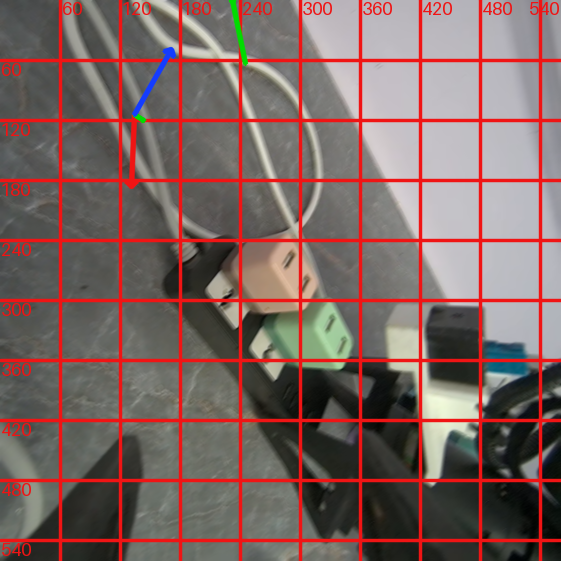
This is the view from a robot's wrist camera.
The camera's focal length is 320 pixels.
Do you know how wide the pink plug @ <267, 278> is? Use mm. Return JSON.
{"result_mm": 48}
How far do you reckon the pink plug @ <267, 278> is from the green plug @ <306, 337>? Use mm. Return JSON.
{"result_mm": 46}
